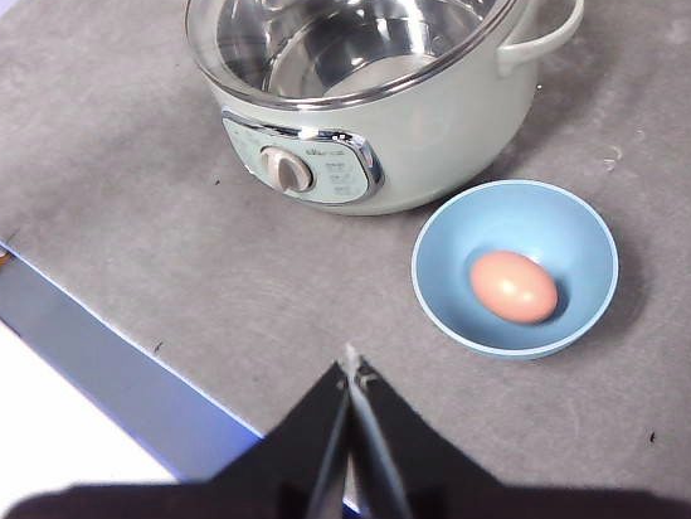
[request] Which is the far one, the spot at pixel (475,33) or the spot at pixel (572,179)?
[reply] The spot at pixel (572,179), I'd say.
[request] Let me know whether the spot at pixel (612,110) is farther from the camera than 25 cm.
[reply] Yes
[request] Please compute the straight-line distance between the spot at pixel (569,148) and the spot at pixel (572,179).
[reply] Just about 2.9 cm.
